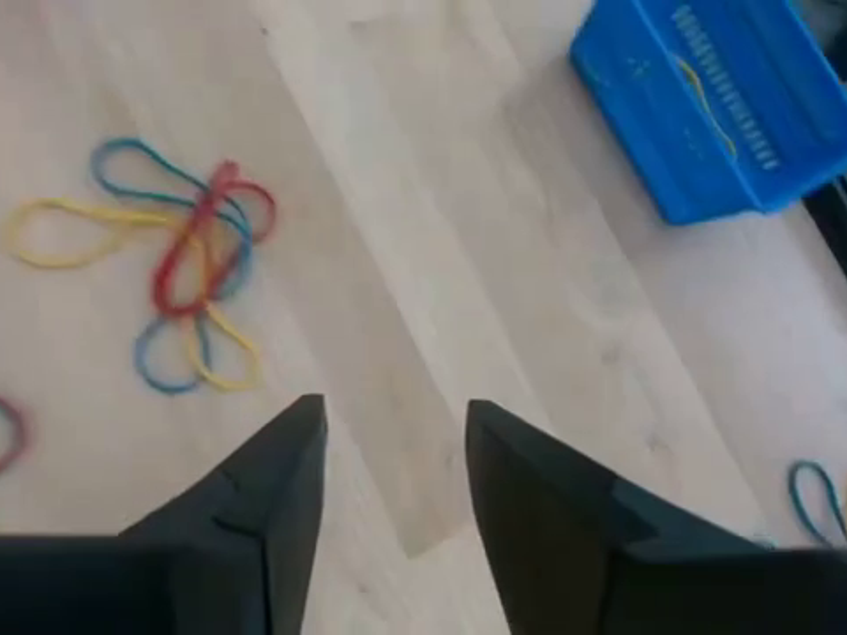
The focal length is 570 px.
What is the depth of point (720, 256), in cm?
33.9
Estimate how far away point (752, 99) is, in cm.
34.8
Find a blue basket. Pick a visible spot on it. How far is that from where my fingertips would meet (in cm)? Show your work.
Where the fingertips would meet: at (403, 417), depth ≈ 10.9 cm
Blue basket: at (761, 166), depth ≈ 35.1 cm
Forward = object depth - fingertip depth = 35.1 - 10.9 = 24.2 cm
Right of the fingertips ≈ 24.6 cm
Down from the fingertips ≈ -11.4 cm
Total distance = √(forward² + right² + down²) = √(24.2² + 24.6² + (-11.4)²) = 36.3 cm
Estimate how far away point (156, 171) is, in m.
0.250
